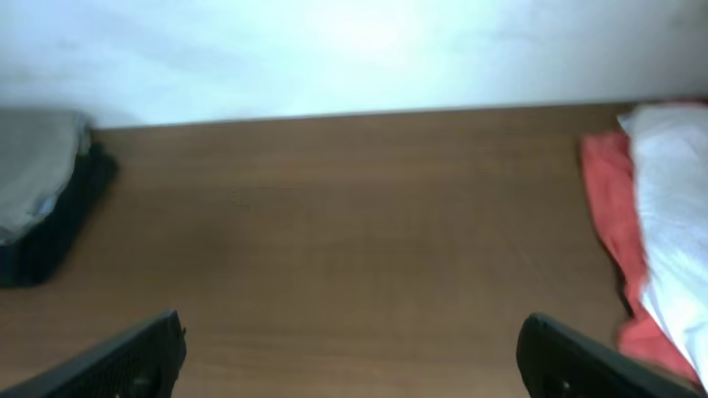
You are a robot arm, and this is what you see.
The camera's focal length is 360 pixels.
Depth-wise, along the approach, the red garment @ <645, 344> lies in front of the fingers by 21 cm.
Centering the claw on the red garment @ <645, 344> means moving it 32 cm right and 23 cm down.
